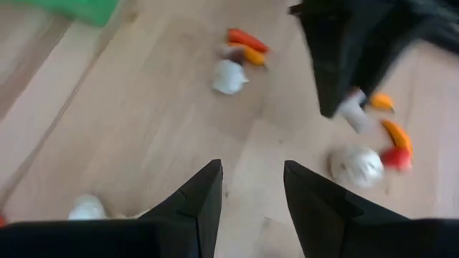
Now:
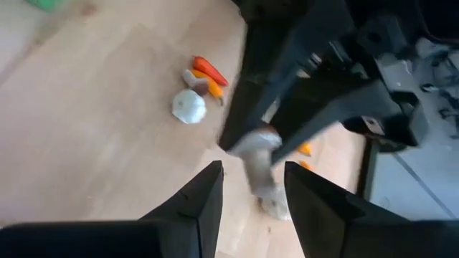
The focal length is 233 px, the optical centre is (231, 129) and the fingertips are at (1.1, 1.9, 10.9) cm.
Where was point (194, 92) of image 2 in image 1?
[229, 61]
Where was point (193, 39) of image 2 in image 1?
[227, 16]
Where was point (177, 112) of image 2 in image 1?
[217, 85]
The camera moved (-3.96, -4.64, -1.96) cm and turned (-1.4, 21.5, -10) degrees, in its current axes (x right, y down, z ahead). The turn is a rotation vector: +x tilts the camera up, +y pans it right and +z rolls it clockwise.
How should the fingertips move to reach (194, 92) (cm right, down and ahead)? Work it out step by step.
Same point in image 1: (229, 61)
Lens distortion: small
With the camera's turn undone = (229, 61) rotated by (1.4, -21.5, 10) degrees = (151, 43)
Parallax in y = 43 - 92 = -49 px
Pixels from centre = 43 - 129 = -86 px
Depth = (focal length * move down - pixels from centre * move ahead) / parallax = (233 * (-4.64) - (-86) * (-1.96)) / (-49) = (-1081.12 - 168.56) / (-49) = -1249.68 / (-49) = 25.5 cm
Right of the camera = (x - centre x) * depth / focal length = (194 - 231) * 25.5 / 233 = -4.0 cm
Down from the camera = (y - centre y) * depth / focal length = (92 - 129) * 25.5 / 233 = -4.0 cm
Offset = (right, down, depth) - fingertips = (-4.0, -4.0, 25.5) - (1.1, 1.9, 10.9) = (-5.1, -5.9, 14.6) cm
If I closed now, would that point be between the fingertips? no
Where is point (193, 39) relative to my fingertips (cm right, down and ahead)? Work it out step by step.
Same point in image 1: (227, 16)
Lens distortion: small
With the camera's turn undone = (227, 16) rotated by (1.4, -21.5, 10) degrees = (157, -6)
Parallax in y = -6 - 39 = -45 px
Pixels from centre = -6 - 129 = -135 px
Depth = (focal length * move down - pixels from centre * move ahead) / parallax = (233 * (-4.64) - (-135) * (-1.96)) / (-45) = (-1081.12 - 264.6) / (-45) = -1345.72 / (-45) = 29.9 cm
Right of the camera ≈ -4.8 cm
Down from the camera ≈ -11.7 cm
Offset = (right, down, depth) - fingertips = (-4.8, -11.7, 29.9) - (1.1, 1.9, 10.9) = (-5.9, -13.6, 19.0) cm
If I closed now, would that point be between the fingertips? no
